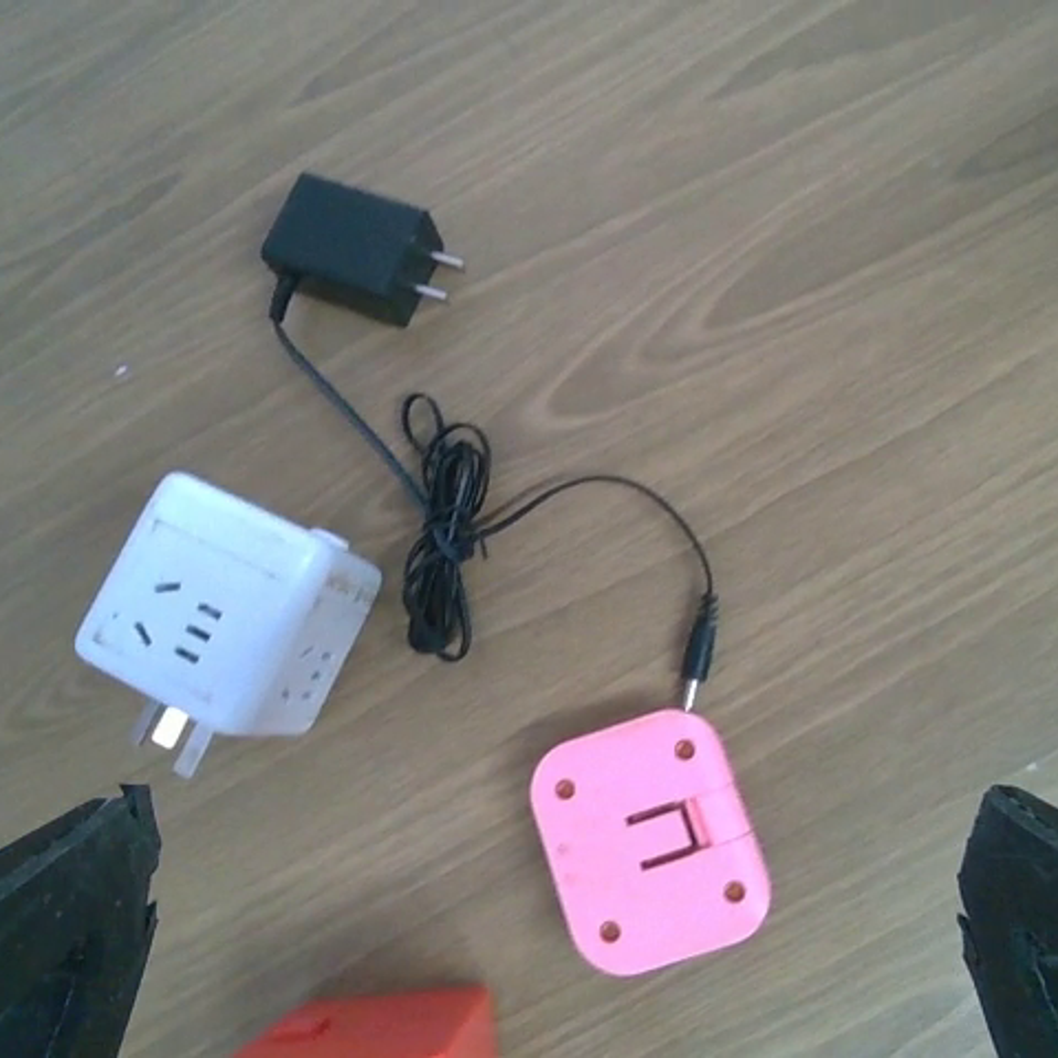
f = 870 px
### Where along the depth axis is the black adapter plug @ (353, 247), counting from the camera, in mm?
282

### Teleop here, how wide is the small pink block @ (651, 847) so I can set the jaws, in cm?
6

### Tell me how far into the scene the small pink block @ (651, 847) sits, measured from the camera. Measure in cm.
24

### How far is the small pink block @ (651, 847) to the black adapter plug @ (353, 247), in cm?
21

